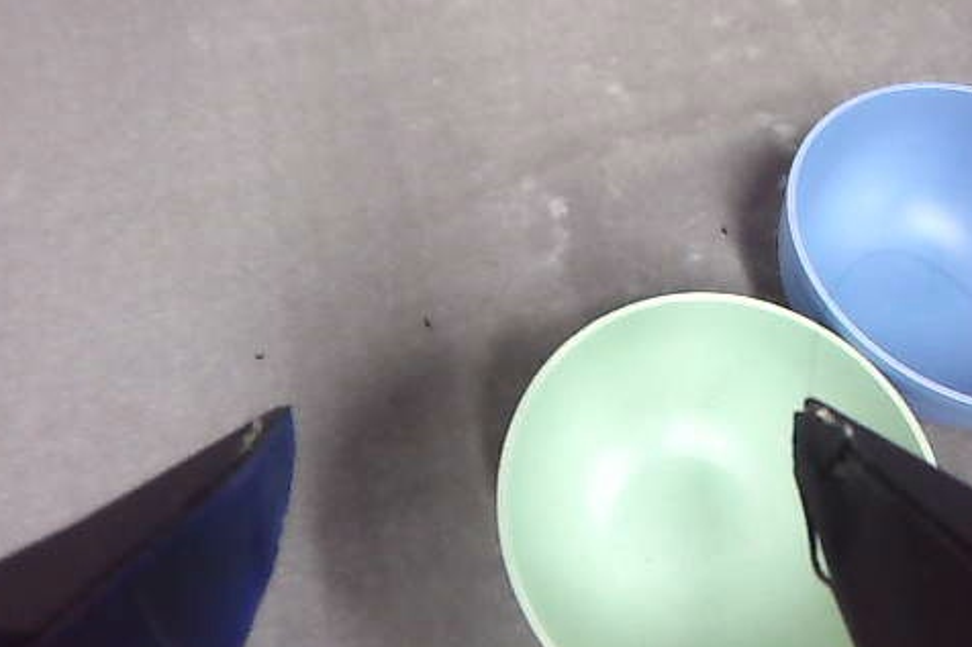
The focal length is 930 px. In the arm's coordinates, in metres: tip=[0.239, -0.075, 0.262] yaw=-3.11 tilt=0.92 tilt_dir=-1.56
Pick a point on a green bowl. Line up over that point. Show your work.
Green bowl: pixel (650, 515)
Spot straight below the gripper: (538, 644)
Offset right in the picture: about 0.046 m
Offset up in the picture: about 0.057 m
Picture right, in the arm's axes = (cos(yaw), sin(yaw)) = (cos(-3.11), sin(-3.11)) = (-1.000, -0.032)
Picture up, in the arm's axes = (-sin(yaw), cos(yaw)) = (0.032, -1.000)
Move = offset right * picture right + offset up * picture up = 0.046 * (-1.000, -0.032) + 0.057 * (0.032, -1.000) = (-0.044, -0.058) m
Goal = tip + move = (0.239, -0.075) + (-0.044, -0.058) = (0.195, -0.133) m
Distance to move = sqrt((-0.044)^2 + (-0.058)^2) = 0.073 m
Already lined up (within 0.02 m)? 0.073 >= 0.02, so no
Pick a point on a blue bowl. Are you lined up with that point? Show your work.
Blue bowl: pixel (964, 235)
Spot straight below the gripper: (538, 644)
Offset right in the picture: about 0.196 m
Offset up in the picture: about 0.180 m
Picture right, in the arm's axes = (cos(yaw), sin(yaw)) = (cos(-3.11), sin(-3.11)) = (-1.000, -0.032)
Picture up, in the arm's axes = (-sin(yaw), cos(yaw)) = (0.032, -1.000)
Move = offset right * picture right + offset up * picture up = 0.196 * (-1.000, -0.032) + 0.180 * (0.032, -1.000) = (-0.190, -0.186) m
Goal = tip + move = (0.239, -0.075) + (-0.190, -0.186) = (0.049, -0.261) m
Distance to move = sqrt((-0.190)^2 + (-0.186)^2) = 0.266 m
Lined up (within 0.02 m)? 0.266 >= 0.02, so no
